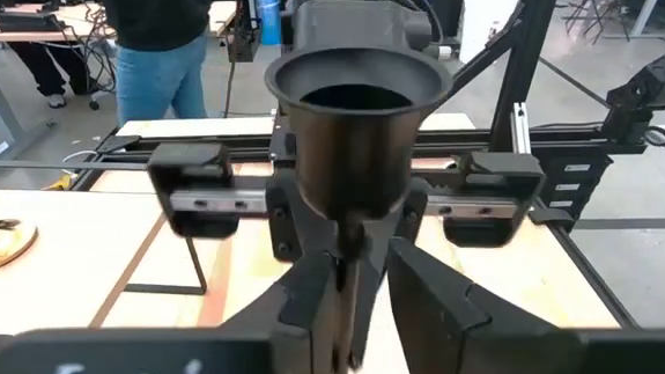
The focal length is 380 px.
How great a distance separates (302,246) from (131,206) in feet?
0.88

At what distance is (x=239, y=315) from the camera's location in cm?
6.3

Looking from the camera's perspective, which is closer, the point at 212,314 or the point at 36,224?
the point at 36,224

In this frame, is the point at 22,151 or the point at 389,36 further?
the point at 22,151

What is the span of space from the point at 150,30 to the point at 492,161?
1112mm

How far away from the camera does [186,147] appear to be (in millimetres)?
181

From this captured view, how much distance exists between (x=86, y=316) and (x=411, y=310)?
0.865 feet

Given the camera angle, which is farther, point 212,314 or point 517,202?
point 212,314

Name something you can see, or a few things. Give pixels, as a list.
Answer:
- black candle holder (354, 117)

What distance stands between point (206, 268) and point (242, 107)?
7.899 feet

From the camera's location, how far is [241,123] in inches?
31.78

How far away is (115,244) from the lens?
312mm

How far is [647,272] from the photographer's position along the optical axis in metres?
1.55

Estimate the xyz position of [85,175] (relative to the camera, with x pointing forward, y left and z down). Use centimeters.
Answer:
(63.1, 42.2, -2.0)

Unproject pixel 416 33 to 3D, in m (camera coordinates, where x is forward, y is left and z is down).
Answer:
(0.162, -0.036, -0.066)

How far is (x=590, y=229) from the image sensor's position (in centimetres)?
176.8

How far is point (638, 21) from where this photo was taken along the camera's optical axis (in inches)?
154.51

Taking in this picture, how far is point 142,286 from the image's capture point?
459 mm
